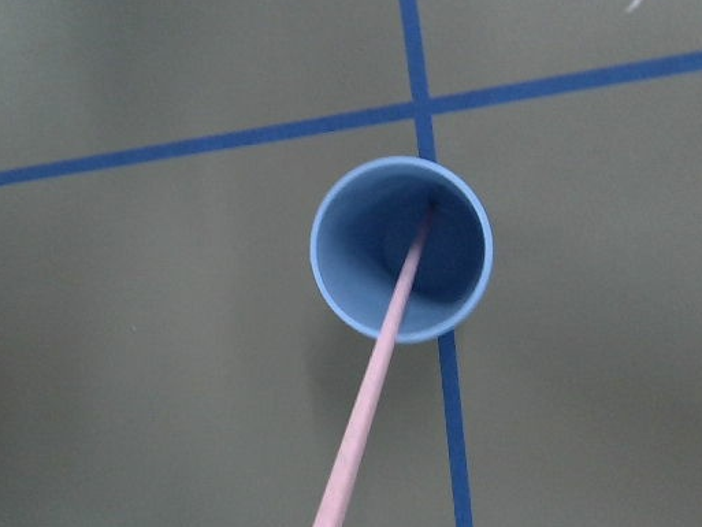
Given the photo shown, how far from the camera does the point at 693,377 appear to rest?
1.133 feet

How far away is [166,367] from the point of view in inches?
16.43

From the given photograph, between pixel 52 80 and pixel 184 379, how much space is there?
0.224m

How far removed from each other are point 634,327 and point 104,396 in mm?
338

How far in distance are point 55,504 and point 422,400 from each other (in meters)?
0.277

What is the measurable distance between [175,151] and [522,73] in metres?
0.218

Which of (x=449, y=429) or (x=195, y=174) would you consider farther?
(x=195, y=174)

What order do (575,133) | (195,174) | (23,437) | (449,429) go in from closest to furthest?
(575,133) → (449,429) → (195,174) → (23,437)

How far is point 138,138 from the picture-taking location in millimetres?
414

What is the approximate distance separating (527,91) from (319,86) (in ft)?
0.397

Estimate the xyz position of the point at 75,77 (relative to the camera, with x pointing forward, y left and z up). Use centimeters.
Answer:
(42.3, 18.7, 12.7)

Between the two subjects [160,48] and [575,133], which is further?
[160,48]

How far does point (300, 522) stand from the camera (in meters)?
0.400

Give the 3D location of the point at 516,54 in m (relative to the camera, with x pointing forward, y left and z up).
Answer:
(0.358, -0.092, 0.117)

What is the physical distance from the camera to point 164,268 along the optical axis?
41.4cm

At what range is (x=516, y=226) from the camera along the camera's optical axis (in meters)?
0.363

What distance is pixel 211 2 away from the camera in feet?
1.306

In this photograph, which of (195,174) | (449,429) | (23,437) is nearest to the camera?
(449,429)

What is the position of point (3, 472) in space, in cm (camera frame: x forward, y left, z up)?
(45.2, 25.4, -15.3)

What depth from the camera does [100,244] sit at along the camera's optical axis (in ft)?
1.393

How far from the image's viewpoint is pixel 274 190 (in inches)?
15.54

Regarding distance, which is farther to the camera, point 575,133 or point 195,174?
point 195,174

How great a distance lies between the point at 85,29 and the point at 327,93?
177mm
